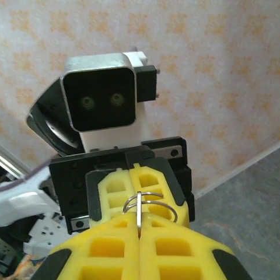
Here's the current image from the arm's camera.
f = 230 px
Input: Fingertips to the key at column 138, row 212: how far? A rough figure will do. Reply in plain English.
Output: roughly 10 millimetres
